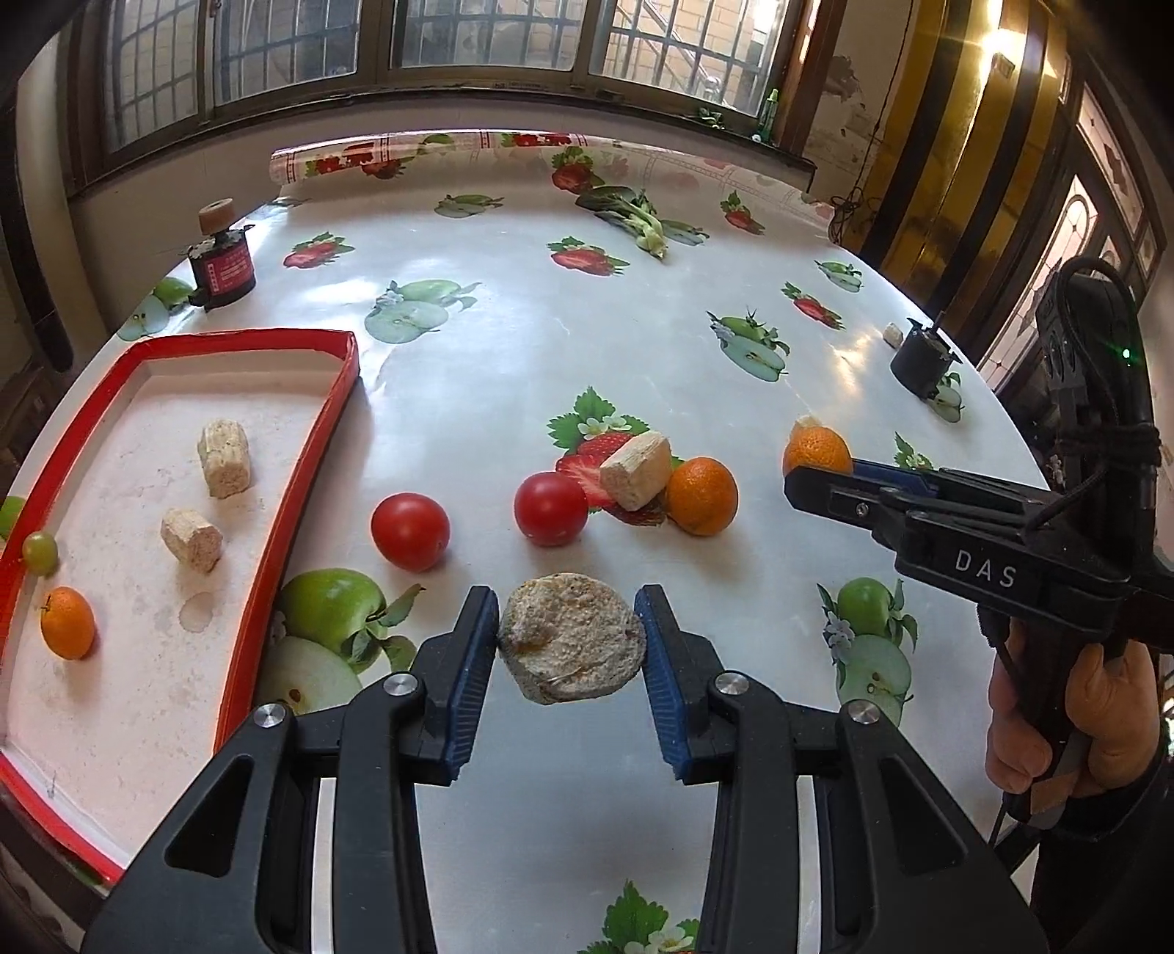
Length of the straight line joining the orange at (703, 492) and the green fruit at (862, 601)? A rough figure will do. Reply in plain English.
I get 12 cm.
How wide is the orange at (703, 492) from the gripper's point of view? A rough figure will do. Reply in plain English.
I'd put it at 4 cm.
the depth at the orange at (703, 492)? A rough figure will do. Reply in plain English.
Roughly 20 cm from the viewpoint.
